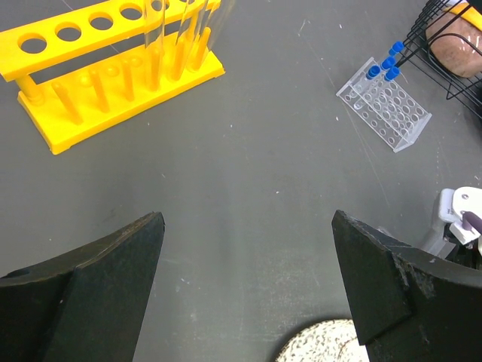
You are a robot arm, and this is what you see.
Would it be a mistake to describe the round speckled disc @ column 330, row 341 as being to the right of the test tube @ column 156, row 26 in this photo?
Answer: no
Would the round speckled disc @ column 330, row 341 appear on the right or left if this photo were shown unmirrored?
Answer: right
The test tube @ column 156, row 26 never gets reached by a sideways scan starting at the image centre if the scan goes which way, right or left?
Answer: right
